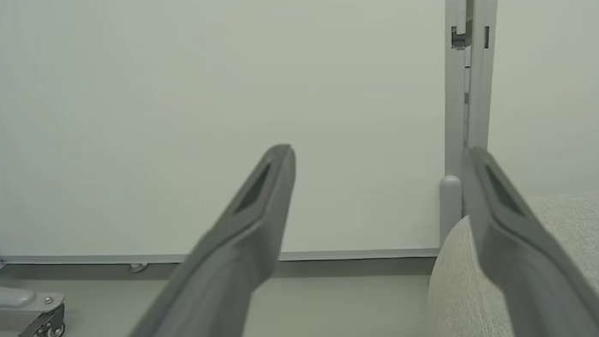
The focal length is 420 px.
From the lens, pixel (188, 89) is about 74.1 cm away.
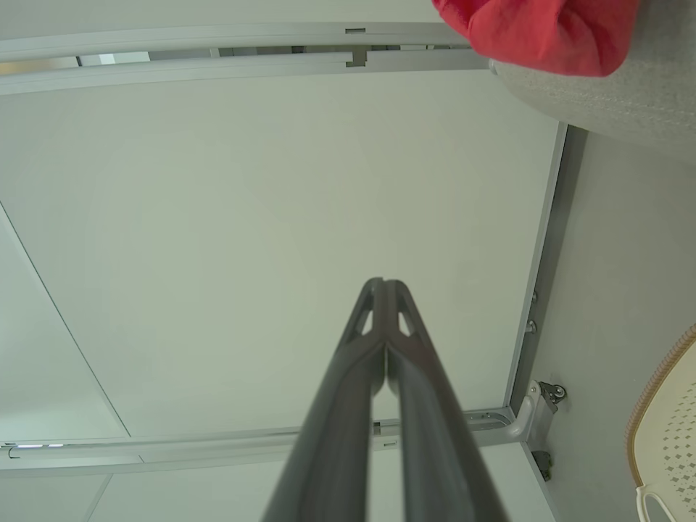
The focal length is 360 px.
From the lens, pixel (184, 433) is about 110.2 cm away.
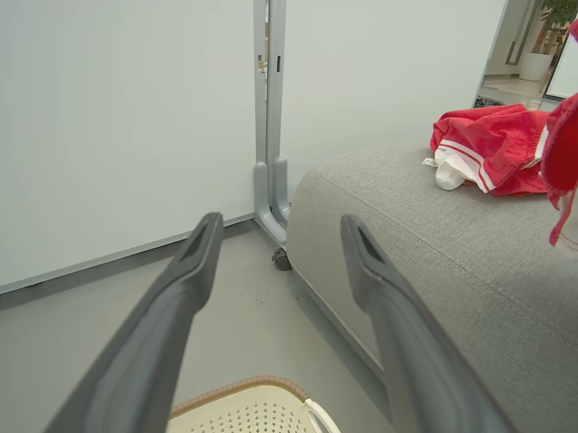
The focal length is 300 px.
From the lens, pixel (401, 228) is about 40.5 cm away.
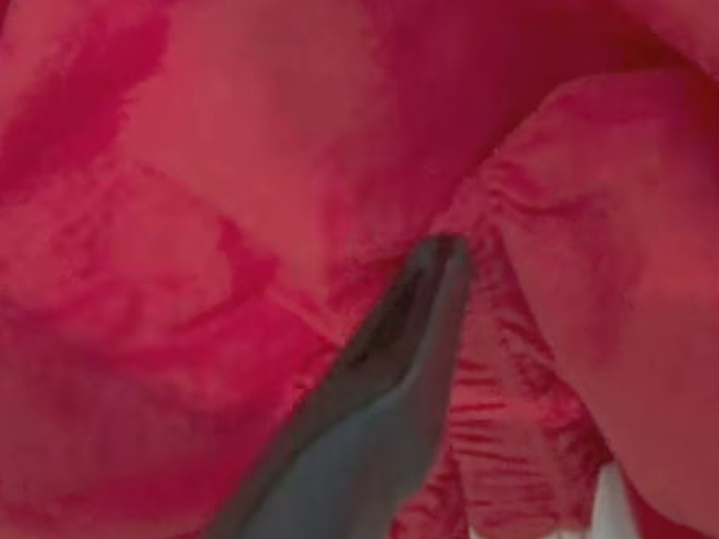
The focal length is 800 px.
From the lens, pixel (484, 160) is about 10.8 cm away.
